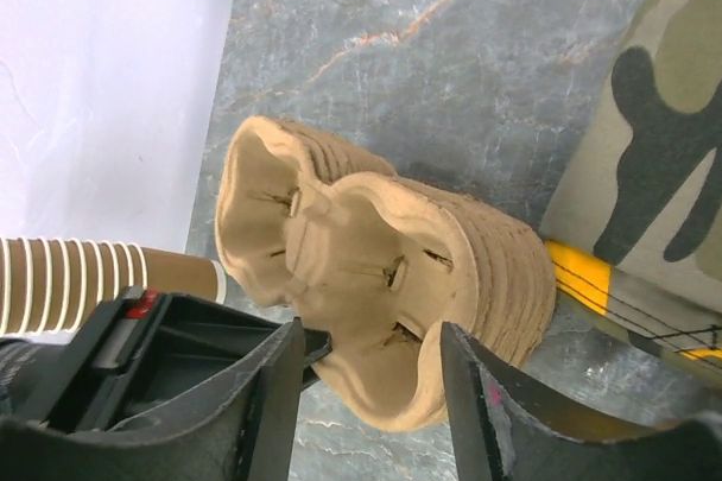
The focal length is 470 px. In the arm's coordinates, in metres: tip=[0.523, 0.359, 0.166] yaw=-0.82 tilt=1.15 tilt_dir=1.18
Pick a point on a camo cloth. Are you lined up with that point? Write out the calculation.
Camo cloth: pixel (653, 217)
Where the gripper would land if lowered vertically: (556, 325)
Offset right in the image ~ 0.060 m
Offset up in the image ~ 0.044 m
Image right, in the arm's axes = (cos(yaw), sin(yaw)) = (cos(-0.82), sin(-0.82)) = (0.682, -0.731)
Image up, in the arm's axes = (-sin(yaw), cos(yaw)) = (0.731, 0.682)
Move = offset right * image right + offset up * image up = 0.060 * (0.682, -0.731) + 0.044 * (0.731, 0.682) = (0.073, -0.014) m
Target = tip + move = (0.523, 0.359) + (0.073, -0.014) = (0.596, 0.345) m
Distance to move = sqrt(0.073**2 + (-0.014)**2) = 0.074 m
Lined up (within 0.02 m)? 0.074 >= 0.02, so no
